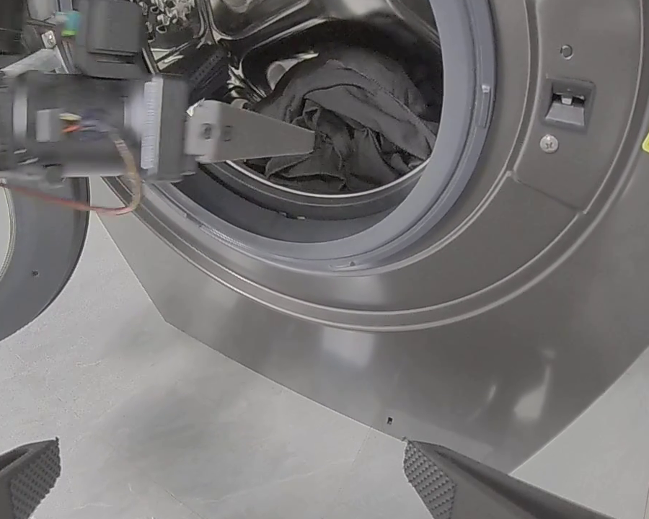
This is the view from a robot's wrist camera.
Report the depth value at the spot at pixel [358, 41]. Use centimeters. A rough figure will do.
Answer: 44 centimeters
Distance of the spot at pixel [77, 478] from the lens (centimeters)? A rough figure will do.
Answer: 46 centimeters
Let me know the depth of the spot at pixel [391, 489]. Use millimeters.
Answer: 454 millimeters
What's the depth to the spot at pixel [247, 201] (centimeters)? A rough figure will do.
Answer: 37 centimeters
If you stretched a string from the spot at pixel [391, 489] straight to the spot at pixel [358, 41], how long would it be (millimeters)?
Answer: 569 millimeters
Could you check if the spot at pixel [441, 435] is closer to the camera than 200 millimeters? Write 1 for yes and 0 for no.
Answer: 0
